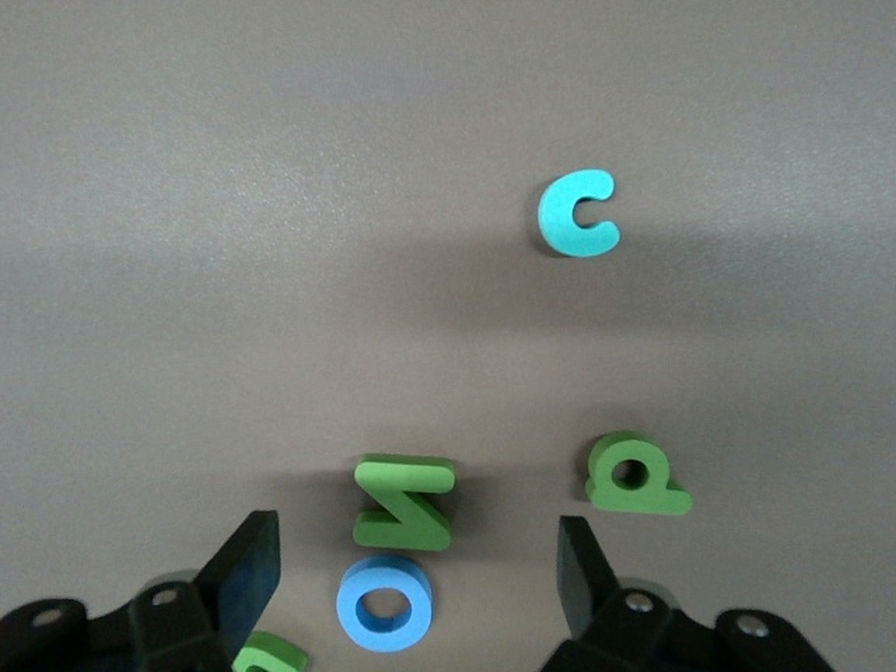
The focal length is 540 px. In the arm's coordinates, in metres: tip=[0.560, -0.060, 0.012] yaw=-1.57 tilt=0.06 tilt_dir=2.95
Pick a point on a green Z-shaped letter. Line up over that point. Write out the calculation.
Green Z-shaped letter: at (403, 501)
Spot straight below the gripper: (421, 527)
Offset right in the picture: about -0.006 m
Offset up in the picture: about 0.009 m
Picture right, in the arm's axes = (cos(yaw), sin(yaw)) = (cos(-1.57), sin(-1.57)) = (0.001, -1.000)
Picture up, in the arm's axes = (-sin(yaw), cos(yaw)) = (1.000, 0.001)
Move = offset right * picture right + offset up * picture up = -0.006 * (0.001, -1.000) + 0.009 * (1.000, 0.001) = (0.009, 0.006) m
Target = tip + move = (0.560, -0.060) + (0.009, 0.006) = (0.569, -0.054) m
Distance to move = sqrt(0.009^2 + 0.006^2) = 0.011 m
Lined up to begin with (within 0.02 m)? 0.011 < 0.02, so yes
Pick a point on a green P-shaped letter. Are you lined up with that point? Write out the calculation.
Green P-shaped letter: at (636, 476)
Spot straight below the gripper: (421, 527)
Offset right in the picture: about 0.071 m
Offset up in the picture: about 0.014 m
Picture right, in the arm's axes = (cos(yaw), sin(yaw)) = (cos(-1.57), sin(-1.57)) = (0.001, -1.000)
Picture up, in the arm's axes = (-sin(yaw), cos(yaw)) = (1.000, 0.001)
Move = offset right * picture right + offset up * picture up = 0.071 * (0.001, -1.000) + 0.014 * (1.000, 0.001) = (0.014, -0.071) m
Target = tip + move = (0.560, -0.060) + (0.014, -0.071) = (0.574, -0.131) m
Distance to move = sqrt(0.014^2 + (-0.071)^2) = 0.072 m
Lined up (within 0.02 m)? 0.072 >= 0.02, so no
